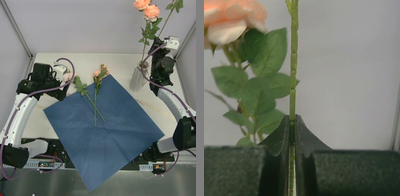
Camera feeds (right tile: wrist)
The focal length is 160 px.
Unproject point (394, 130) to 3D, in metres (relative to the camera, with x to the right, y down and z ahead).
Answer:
(0.315, 0.110, 0.555)

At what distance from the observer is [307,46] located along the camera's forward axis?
0.409m

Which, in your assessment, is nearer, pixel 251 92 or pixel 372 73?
pixel 251 92

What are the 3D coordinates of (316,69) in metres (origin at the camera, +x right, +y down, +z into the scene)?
(0.039, -0.077, 0.432)

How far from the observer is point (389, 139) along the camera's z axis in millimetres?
574

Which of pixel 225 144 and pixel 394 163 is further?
pixel 225 144

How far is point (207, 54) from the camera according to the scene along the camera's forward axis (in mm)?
384

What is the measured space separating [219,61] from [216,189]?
16.84 inches

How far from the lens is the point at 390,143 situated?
1.906 feet

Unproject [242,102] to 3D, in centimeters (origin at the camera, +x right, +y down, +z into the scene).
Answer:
(-5.5, 0.4, 14.5)

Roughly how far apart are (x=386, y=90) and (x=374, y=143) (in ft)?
0.662

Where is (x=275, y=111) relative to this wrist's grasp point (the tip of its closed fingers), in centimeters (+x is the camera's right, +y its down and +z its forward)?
(-1.8, -0.5, 0.8)

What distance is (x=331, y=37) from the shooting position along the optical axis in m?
0.411

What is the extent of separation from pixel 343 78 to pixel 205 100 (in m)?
0.391

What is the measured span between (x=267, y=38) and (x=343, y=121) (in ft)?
1.415

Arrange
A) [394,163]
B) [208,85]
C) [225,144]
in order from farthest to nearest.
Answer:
[225,144] > [208,85] > [394,163]

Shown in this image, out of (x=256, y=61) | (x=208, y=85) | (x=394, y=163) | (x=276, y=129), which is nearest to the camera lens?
(x=394, y=163)

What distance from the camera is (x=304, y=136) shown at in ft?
0.311

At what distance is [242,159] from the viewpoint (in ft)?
0.106

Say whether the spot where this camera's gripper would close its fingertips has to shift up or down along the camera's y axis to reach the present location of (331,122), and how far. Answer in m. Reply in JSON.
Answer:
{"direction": "down", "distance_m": 0.061}

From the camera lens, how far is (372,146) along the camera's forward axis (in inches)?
22.71

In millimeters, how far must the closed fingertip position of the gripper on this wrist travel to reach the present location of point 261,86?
40

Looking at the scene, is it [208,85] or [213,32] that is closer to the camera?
[213,32]

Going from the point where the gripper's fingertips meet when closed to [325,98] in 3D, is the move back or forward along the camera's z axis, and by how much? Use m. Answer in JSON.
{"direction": "forward", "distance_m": 0.323}

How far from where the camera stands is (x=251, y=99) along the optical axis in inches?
5.68

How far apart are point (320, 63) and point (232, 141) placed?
0.371m

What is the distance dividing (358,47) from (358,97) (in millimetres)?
143
